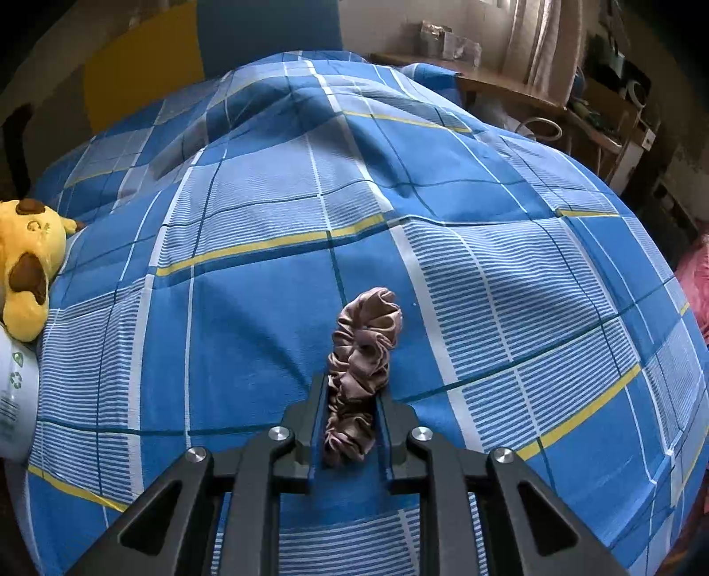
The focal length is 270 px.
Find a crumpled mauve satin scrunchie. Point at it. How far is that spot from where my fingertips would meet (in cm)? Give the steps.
Where the fingertips would meet: at (351, 384), depth: about 12.9 cm
Crumpled mauve satin scrunchie: at (361, 355), depth: about 10.7 cm
Ahead = object depth - fingertip depth = 10.7 - 12.9 = -2.2 cm
Right of the fingertips: about 0.4 cm
Down from the fingertips: about -1.8 cm
Straight-line distance = sqrt(ahead^2 + right^2 + down^2) = sqrt((-2.2)^2 + 0.4^2 + (-1.8)^2) = 2.9 cm
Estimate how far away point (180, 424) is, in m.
0.112
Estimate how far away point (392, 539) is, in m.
0.085
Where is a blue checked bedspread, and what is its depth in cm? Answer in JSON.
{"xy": [488, 275], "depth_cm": 14.4}
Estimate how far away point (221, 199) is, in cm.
19.7
